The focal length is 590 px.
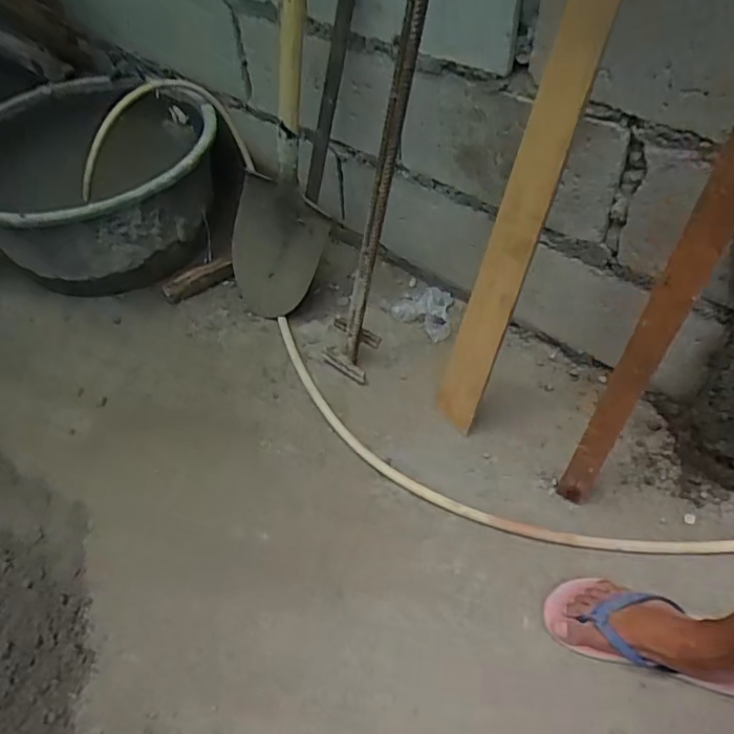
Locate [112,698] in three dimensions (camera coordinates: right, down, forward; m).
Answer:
(-0.355, 0.463, 0.828)

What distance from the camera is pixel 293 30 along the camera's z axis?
3.600 ft

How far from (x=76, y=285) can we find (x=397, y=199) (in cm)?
83.6

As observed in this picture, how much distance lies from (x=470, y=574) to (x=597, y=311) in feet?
1.691

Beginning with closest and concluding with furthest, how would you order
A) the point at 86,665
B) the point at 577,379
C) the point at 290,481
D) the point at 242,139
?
1. the point at 86,665
2. the point at 290,481
3. the point at 577,379
4. the point at 242,139

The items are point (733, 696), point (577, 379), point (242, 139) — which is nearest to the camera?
point (733, 696)

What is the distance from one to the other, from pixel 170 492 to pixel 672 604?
797mm

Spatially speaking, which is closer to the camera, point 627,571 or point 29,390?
point 627,571

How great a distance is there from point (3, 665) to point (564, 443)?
3.020 feet

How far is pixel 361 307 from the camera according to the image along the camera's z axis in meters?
1.112

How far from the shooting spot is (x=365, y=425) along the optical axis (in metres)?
1.106

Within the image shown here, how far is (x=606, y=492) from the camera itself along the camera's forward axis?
38.46 inches

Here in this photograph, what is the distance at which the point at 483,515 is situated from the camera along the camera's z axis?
3.128 feet

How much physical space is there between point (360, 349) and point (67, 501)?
0.609 m

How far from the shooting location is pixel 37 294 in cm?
145.2

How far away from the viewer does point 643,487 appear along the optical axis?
976mm

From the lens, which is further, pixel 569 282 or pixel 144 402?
pixel 144 402

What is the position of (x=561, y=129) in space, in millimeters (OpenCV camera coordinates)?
(224, -273, 683)

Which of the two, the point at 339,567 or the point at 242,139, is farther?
the point at 242,139

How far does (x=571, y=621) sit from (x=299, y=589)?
0.398 metres

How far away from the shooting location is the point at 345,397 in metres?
1.154

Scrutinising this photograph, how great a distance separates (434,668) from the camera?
81.7cm

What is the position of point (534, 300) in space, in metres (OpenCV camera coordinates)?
(0.323, -0.129, 1.144)
